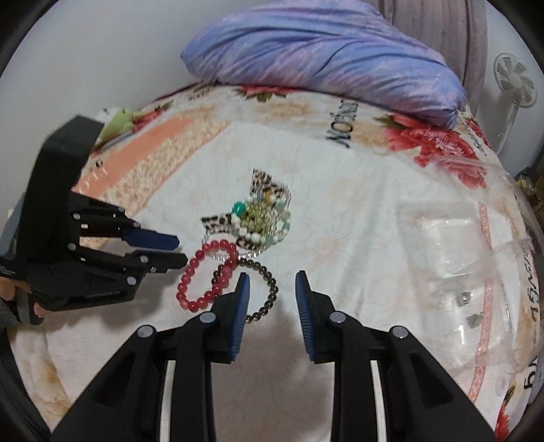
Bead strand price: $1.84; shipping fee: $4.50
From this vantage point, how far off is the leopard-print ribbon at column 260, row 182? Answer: 26.0 cm
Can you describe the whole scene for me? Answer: A bed with a floral cover holds a small group of beaded pieces, including a red strand, a dark strand and a green and cream cluster. Black gripper fingers come in from the bottom and the left, and clear plastic packaging lies on the right. A purple-blue bundle of bedding sits at the far end, with a fan in the background.
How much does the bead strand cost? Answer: $1.84
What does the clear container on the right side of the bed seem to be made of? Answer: Clear, thin plastic
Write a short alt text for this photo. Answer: Black robot grippers reach over beaded jewelry lying on a flowered bedspread.
